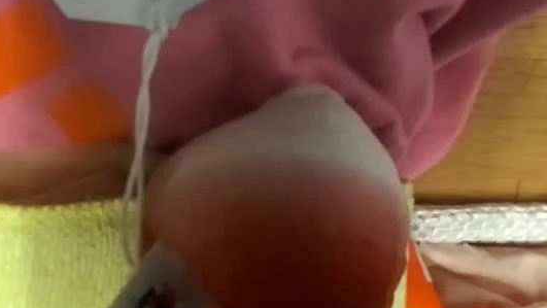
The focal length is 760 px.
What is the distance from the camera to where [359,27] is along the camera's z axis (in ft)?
0.578

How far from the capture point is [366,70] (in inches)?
7.20

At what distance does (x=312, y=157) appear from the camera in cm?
15.3

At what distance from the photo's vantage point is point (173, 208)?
0.510 ft

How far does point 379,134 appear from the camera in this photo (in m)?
0.194

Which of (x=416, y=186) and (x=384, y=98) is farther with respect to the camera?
(x=416, y=186)

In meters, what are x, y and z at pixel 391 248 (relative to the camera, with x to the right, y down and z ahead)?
(0.023, 0.019, 0.152)

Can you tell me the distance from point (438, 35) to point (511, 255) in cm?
11.4

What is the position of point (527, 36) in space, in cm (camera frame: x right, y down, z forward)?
(7.4, -3.4, 24.6)

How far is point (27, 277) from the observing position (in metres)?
0.184

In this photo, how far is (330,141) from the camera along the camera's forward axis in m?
0.157

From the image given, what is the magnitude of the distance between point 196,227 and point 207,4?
0.048m

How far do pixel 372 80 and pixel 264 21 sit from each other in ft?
0.105

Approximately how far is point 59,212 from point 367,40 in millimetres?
83

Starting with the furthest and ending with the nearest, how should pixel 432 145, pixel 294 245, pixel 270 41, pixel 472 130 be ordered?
pixel 472 130, pixel 432 145, pixel 270 41, pixel 294 245

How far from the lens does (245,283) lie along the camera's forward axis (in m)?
0.143

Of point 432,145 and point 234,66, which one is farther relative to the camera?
point 432,145

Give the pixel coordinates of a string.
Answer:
(145, 93)
